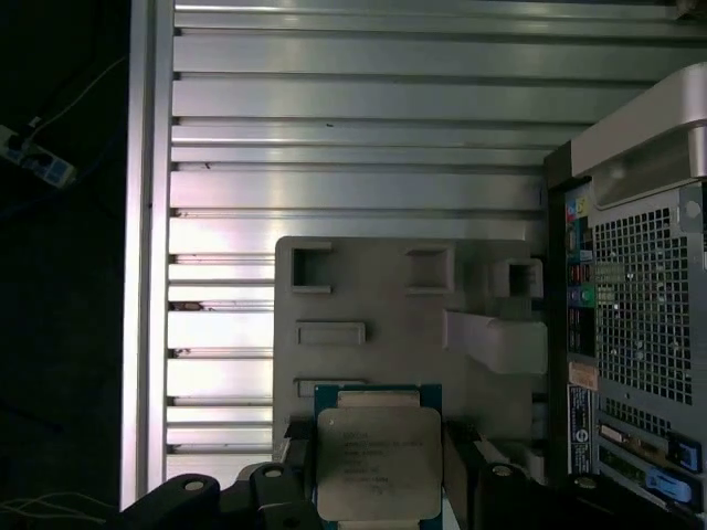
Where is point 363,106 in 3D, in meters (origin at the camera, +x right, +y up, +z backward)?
(0.009, 0.143, -0.380)

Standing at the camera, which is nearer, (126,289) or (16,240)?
(126,289)

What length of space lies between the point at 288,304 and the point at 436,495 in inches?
9.41

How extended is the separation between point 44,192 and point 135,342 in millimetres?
1080

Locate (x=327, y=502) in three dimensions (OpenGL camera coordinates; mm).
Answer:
(-8, -76, -143)

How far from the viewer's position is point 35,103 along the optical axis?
3.925ft

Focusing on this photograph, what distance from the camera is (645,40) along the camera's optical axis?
0.392 metres

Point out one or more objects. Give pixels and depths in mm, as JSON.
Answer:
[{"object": "fixture tray", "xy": [387, 297], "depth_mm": 366}, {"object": "desk", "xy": [331, 110], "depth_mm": 379}]

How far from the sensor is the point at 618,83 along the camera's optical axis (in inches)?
15.27

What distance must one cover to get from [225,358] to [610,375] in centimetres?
29.5

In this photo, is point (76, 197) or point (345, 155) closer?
point (345, 155)

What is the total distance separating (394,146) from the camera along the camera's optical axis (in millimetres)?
381

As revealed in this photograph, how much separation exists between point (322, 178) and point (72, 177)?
1104mm

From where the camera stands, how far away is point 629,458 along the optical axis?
0.300 meters

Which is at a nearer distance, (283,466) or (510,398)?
(283,466)

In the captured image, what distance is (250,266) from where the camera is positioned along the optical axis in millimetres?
371

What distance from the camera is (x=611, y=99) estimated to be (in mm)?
387

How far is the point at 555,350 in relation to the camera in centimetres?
36.3
